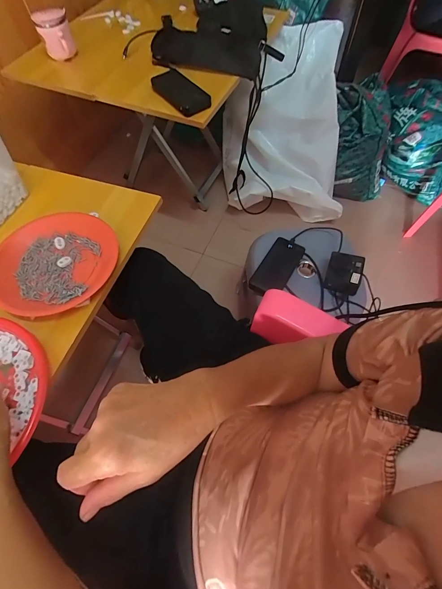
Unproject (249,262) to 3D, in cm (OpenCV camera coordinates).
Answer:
(7.5, -8.3, 78.3)

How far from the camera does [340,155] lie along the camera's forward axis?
1004 mm

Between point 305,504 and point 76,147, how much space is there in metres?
1.23

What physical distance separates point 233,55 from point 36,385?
82.6cm

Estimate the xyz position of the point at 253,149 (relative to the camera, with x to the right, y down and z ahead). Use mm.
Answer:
(117, -522, 1090)

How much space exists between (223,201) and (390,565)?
3.667ft

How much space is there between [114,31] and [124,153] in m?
0.34

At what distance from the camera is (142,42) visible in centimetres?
74.9

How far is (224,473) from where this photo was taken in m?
0.33

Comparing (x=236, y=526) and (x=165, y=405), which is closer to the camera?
(x=165, y=405)

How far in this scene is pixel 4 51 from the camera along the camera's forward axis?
84.7cm

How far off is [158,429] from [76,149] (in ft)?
3.78

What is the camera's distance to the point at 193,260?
3.523ft

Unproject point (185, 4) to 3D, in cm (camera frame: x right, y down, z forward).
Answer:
(-10.1, -83.0, 86.8)

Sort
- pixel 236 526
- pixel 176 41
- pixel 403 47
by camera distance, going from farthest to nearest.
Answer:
pixel 403 47
pixel 176 41
pixel 236 526

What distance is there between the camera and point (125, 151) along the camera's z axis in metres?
1.09

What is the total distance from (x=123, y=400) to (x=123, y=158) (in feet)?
3.57

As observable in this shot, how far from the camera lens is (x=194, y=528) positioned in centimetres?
32.5

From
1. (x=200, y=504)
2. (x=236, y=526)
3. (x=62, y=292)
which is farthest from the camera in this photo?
(x=62, y=292)

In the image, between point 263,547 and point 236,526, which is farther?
point 236,526

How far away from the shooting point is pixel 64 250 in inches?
19.98

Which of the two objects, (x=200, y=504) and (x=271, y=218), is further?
(x=271, y=218)

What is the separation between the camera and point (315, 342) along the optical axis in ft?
1.27
